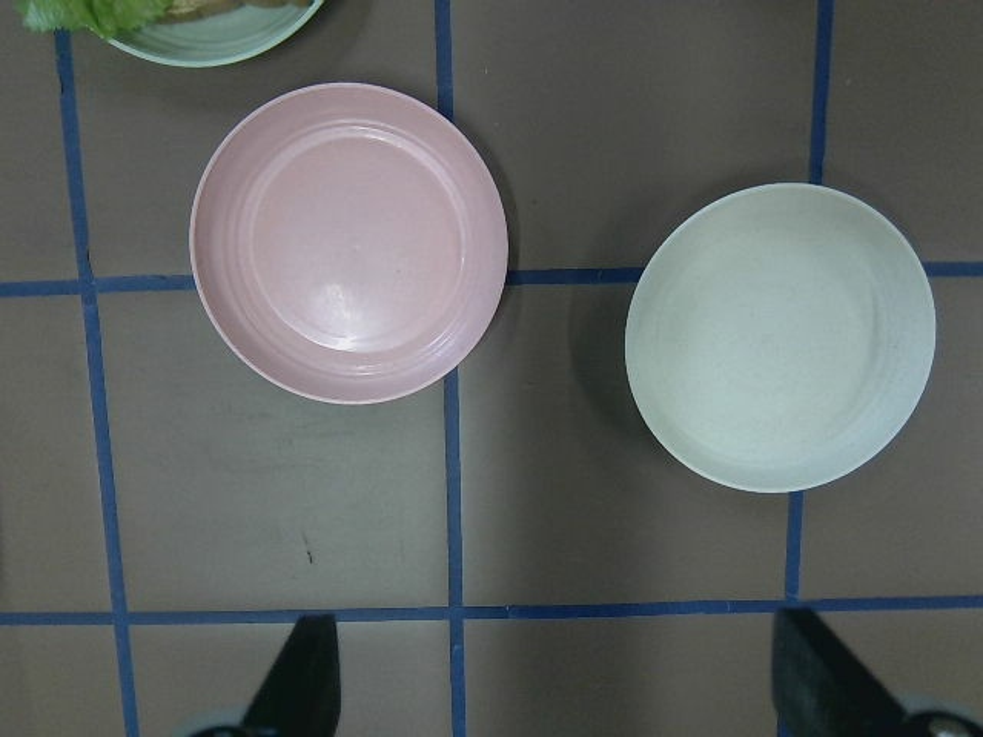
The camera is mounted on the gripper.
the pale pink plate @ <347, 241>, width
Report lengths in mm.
Roughly 203 mm.
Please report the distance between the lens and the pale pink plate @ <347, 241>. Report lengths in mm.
I'd say 472 mm.
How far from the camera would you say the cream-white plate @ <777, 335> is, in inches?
Maybe 18.9 in.
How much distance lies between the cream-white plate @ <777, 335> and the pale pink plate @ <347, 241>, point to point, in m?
~0.295 m
